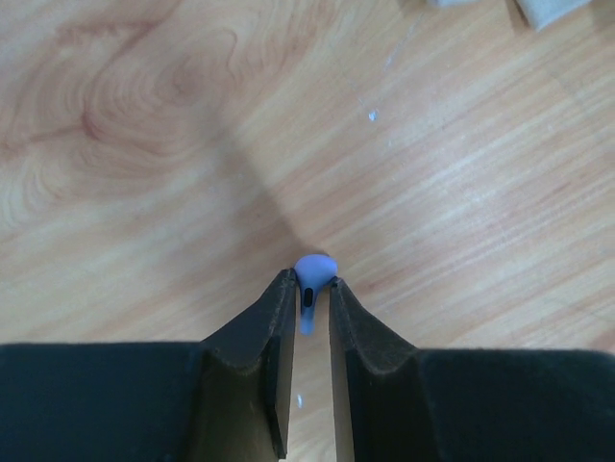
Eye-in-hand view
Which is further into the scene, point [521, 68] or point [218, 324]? point [218, 324]
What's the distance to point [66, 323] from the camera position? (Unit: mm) about 155 millimeters
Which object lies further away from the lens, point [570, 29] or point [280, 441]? point [570, 29]
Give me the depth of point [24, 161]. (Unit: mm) about 135 millimeters
